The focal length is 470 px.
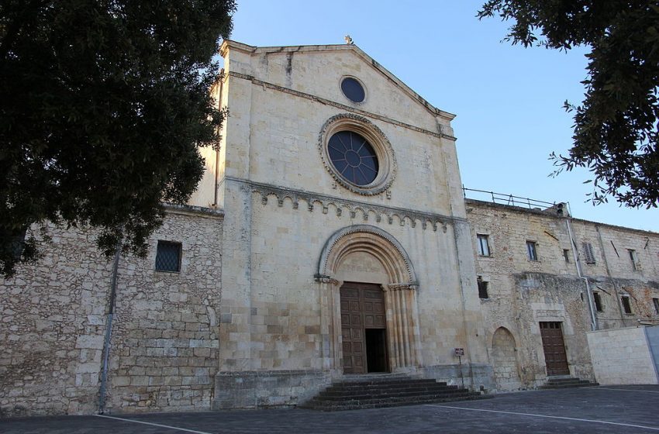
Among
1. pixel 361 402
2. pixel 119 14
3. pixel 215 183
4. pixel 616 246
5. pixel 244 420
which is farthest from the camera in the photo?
pixel 616 246

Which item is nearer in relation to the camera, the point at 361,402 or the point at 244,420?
the point at 244,420

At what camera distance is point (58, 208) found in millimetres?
7953

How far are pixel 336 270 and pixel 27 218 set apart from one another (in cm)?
1079

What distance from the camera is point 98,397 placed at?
11297mm

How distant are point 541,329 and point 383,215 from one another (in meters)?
9.42

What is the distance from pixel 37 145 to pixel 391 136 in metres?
14.8

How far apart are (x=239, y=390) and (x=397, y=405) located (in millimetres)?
4378

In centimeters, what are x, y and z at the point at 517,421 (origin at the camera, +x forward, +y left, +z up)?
(885, -350, -382)

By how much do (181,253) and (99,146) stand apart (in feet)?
23.2

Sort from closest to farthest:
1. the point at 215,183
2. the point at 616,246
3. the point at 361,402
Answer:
the point at 361,402 < the point at 215,183 < the point at 616,246

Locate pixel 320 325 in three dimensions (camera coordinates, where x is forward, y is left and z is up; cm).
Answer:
(1494, 28, -343)

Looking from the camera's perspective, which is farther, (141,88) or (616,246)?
(616,246)

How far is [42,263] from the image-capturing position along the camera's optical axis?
11.6m

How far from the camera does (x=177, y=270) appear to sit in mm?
13375

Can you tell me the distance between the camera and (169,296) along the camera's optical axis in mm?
12883

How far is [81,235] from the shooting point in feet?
40.4

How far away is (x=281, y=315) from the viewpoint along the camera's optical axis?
1440 cm

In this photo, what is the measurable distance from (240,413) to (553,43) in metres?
10.6

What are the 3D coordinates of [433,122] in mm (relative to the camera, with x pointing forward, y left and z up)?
(21219, -4624, 4243)

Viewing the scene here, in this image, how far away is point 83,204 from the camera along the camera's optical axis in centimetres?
830

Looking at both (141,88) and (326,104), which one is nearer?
(141,88)

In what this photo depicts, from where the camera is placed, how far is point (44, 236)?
898 centimetres
